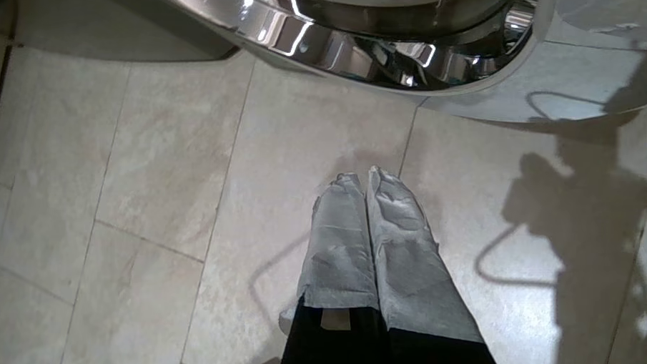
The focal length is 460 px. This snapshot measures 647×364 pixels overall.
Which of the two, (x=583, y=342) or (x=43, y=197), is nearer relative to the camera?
(x=583, y=342)

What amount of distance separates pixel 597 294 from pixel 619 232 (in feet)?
0.295

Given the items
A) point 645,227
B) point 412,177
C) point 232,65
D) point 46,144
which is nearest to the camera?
point 645,227

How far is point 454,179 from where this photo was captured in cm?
72.0

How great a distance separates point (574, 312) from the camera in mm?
621

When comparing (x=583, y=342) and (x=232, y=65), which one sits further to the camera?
(x=232, y=65)

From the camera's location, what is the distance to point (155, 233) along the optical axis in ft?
3.236

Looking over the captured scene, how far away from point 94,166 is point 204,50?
434 mm

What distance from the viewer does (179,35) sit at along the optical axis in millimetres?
846

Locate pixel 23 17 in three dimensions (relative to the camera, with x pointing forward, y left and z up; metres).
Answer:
(0.841, 0.540, 0.296)

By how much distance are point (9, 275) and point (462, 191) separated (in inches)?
46.15

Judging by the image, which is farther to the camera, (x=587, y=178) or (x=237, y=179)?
(x=237, y=179)

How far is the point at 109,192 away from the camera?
3.514ft

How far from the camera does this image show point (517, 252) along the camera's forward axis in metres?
0.664

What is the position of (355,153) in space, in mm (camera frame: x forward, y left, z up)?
(802, -54, 49)

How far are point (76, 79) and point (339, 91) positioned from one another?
75.4 cm

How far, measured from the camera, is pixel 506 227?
0.677 m

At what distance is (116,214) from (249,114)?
410 millimetres

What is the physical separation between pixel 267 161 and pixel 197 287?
290 millimetres

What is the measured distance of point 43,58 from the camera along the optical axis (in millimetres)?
1254

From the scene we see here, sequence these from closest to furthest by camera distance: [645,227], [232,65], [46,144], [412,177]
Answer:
[645,227], [412,177], [232,65], [46,144]

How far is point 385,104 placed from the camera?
2.603 feet

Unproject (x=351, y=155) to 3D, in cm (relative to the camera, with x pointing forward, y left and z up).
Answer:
(80.4, -4.7, 4.6)
